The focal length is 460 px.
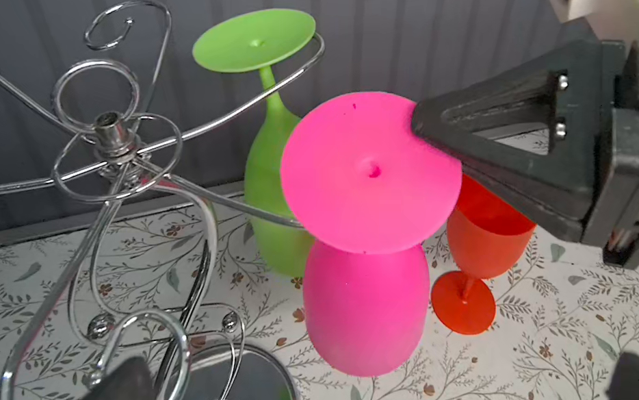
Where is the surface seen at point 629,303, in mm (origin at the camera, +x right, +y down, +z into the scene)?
(373, 115, 533)

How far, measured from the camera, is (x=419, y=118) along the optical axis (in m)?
0.196

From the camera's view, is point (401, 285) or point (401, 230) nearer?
point (401, 230)

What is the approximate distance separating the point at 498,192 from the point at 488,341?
373 millimetres

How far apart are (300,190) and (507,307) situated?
43.2 cm

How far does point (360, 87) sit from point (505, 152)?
48.8 centimetres

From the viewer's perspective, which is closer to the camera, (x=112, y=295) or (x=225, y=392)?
(x=225, y=392)

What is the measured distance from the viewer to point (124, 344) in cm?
53.4

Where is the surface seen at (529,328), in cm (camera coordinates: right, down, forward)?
(24.0, 13.3, 52.1)

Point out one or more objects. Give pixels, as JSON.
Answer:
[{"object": "red glass", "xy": [486, 232]}, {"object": "chrome wine glass rack", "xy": [110, 133]}, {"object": "pink wine glass", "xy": [367, 311]}, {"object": "green glass", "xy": [271, 164]}]

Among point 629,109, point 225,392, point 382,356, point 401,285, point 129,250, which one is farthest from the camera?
point 129,250

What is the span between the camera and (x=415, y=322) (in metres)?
0.281

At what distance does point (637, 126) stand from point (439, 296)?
0.439 m

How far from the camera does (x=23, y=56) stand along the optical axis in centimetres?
50.7

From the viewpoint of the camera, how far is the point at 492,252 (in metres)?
0.413

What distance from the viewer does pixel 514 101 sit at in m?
0.187

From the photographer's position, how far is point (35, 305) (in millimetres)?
565

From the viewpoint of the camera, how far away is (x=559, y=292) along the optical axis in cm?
54.6
